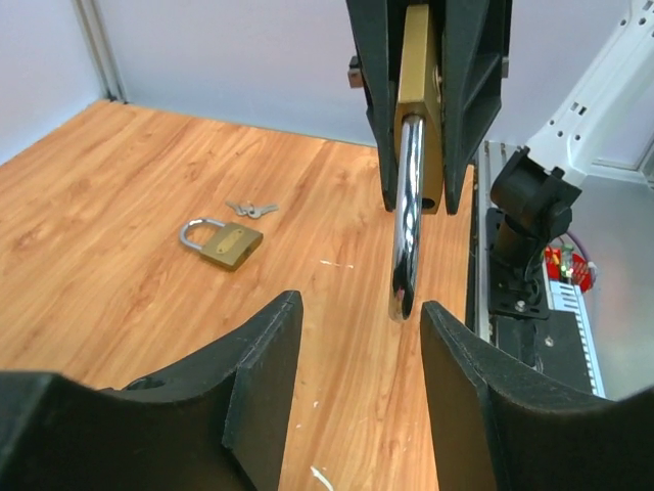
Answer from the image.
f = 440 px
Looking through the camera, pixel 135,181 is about 675 mm away.
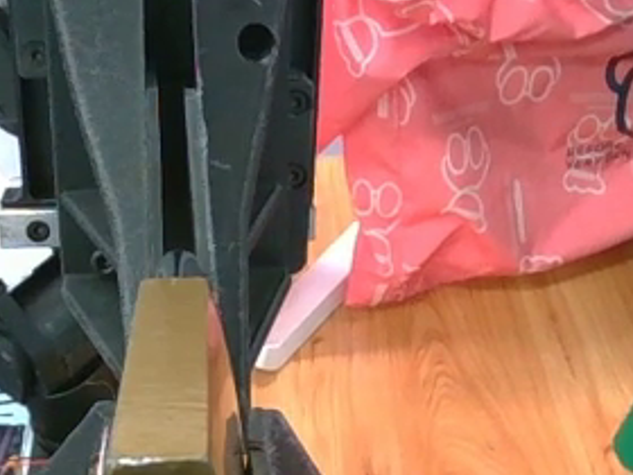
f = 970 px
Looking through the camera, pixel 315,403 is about 642 mm away.
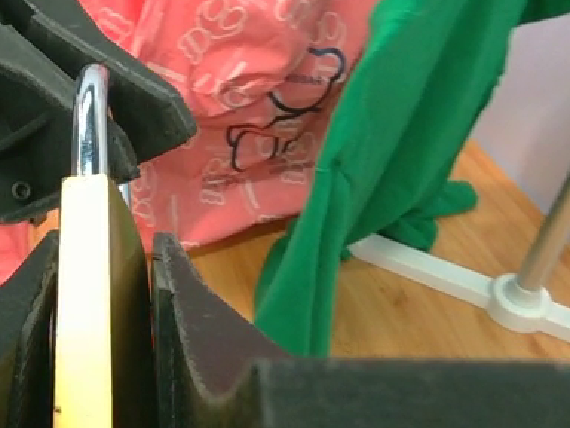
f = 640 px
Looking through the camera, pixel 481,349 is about 692 mm away.
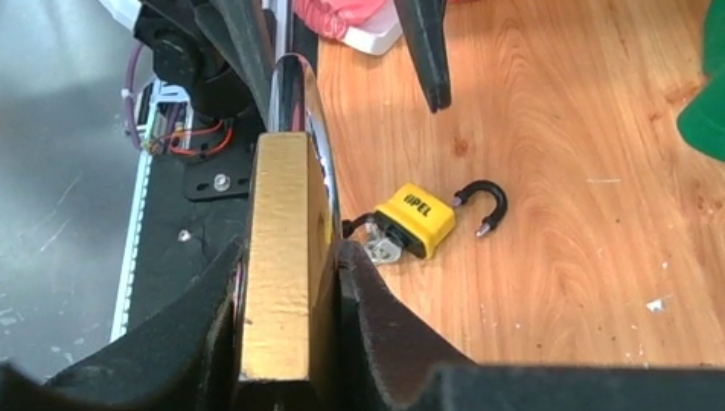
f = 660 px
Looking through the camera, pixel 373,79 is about 551 mm away.
